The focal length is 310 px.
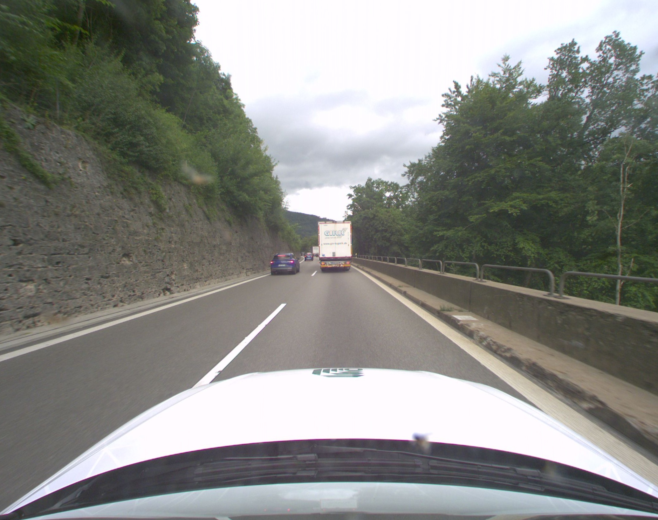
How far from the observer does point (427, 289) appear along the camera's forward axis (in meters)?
10.5

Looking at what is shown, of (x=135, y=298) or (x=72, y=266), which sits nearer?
(x=72, y=266)

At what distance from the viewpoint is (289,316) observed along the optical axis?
24.8 ft

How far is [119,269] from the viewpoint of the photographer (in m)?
9.29

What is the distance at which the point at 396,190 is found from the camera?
6414cm

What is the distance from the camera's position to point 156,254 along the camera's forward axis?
446 inches

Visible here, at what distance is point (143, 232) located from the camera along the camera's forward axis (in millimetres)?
10958

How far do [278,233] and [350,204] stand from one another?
34299 mm

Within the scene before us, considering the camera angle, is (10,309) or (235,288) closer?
(10,309)

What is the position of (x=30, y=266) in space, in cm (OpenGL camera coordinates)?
(-634, -12, -668)

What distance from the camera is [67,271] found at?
7.57 m

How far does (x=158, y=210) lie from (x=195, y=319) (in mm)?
6923

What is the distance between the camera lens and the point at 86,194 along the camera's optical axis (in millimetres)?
8729

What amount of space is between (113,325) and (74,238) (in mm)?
2797

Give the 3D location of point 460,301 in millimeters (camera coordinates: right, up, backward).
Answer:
(3286, -1013, -7634)

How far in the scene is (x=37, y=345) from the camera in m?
5.46

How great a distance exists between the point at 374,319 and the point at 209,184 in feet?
44.8

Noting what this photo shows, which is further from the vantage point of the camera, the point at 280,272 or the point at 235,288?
the point at 280,272

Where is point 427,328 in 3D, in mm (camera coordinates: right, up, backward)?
(1954, -1330, -6094)

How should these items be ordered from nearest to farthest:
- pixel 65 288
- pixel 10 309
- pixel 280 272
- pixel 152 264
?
pixel 10 309
pixel 65 288
pixel 152 264
pixel 280 272

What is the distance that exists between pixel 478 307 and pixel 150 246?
10671mm

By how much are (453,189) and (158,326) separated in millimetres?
25650

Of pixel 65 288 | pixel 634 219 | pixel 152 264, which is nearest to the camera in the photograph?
pixel 65 288
